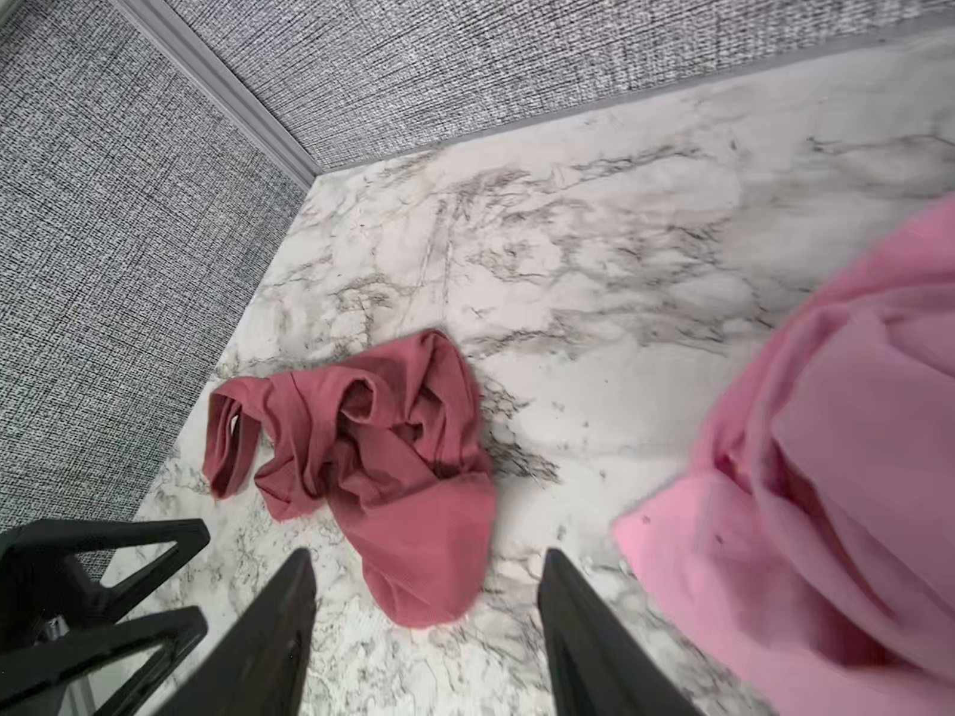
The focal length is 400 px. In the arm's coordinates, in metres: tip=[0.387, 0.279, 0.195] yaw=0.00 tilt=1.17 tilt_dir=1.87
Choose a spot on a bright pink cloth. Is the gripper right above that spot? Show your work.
Bright pink cloth: pixel (825, 548)
Where the gripper would land: (611, 612)
Gap right in the image ≈ 0.089 m
Gap up in the image ≈ 0.011 m
Image right, in the arm's axes = (cos(yaw), sin(yaw)) = (cos(0.00), sin(0.00)) = (1.000, 0.000)
Image up, in the arm's axes = (-sin(yaw), cos(yaw)) = (0.000, 1.000)
Move = gap right × image right + gap up × image up = 0.089 × (1.000, 0.000) + 0.011 × (0.000, 1.000) = (0.089, 0.011) m
Goal = tip + move = (0.387, 0.279) + (0.089, 0.011) = (0.476, 0.290) m
Length of the move = √(0.089² + 0.011²) = 0.090 m
Lined up (within 0.02 m)? 0.090 ≥ 0.02, so no
